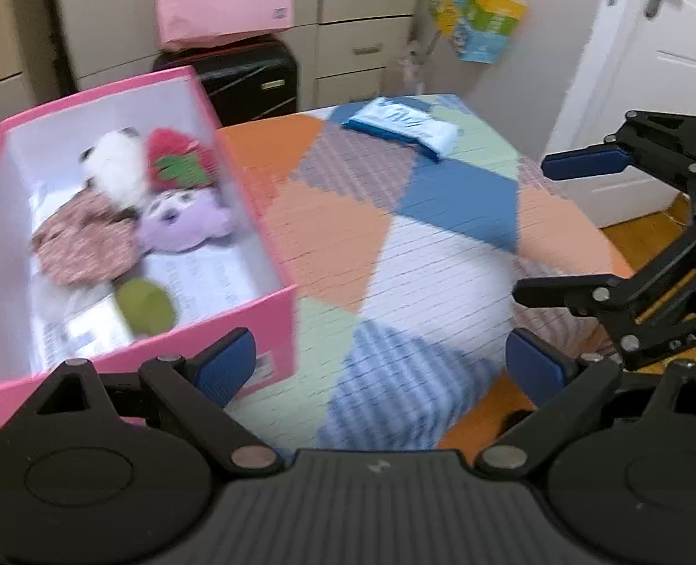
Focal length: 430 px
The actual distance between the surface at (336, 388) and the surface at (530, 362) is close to 8 inches.
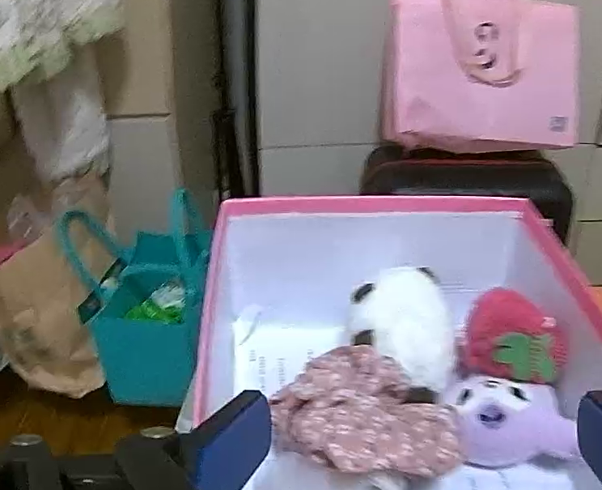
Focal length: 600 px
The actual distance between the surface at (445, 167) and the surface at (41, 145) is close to 29 inches.
